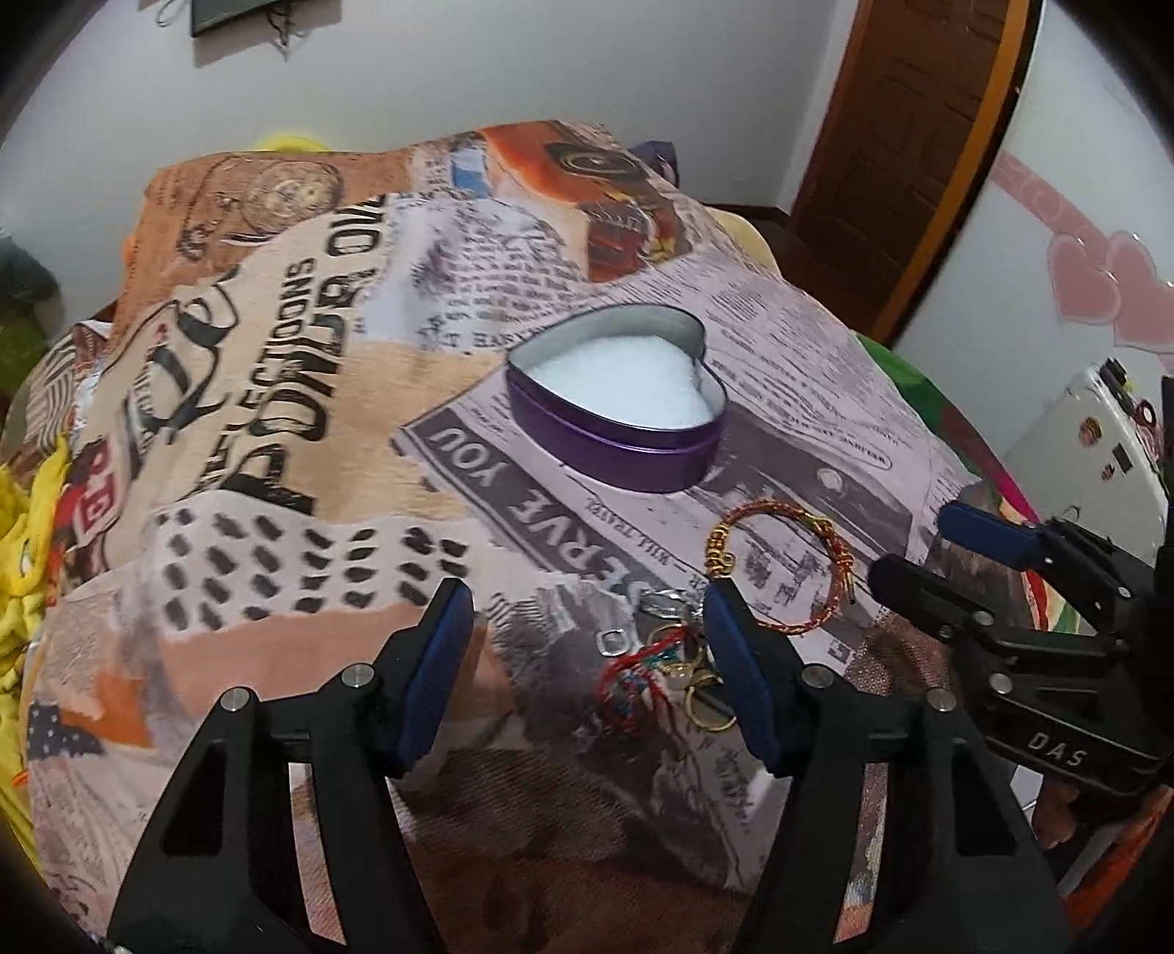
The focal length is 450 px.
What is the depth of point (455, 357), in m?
0.236
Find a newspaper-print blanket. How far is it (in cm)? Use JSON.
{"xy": [299, 442], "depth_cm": 15.4}
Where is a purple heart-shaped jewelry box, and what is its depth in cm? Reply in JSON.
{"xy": [621, 455], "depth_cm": 17.7}
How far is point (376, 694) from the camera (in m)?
0.069
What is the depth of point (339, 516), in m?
0.154
